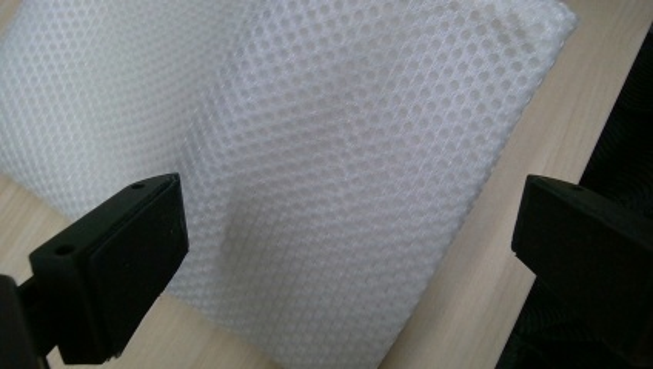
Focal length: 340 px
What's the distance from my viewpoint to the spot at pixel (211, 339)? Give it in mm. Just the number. 142
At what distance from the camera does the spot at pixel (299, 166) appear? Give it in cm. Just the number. 13
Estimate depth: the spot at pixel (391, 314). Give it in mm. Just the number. 124
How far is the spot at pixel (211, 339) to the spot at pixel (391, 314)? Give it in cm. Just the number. 8
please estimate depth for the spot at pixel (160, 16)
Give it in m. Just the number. 0.14
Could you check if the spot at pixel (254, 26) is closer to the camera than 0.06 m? no
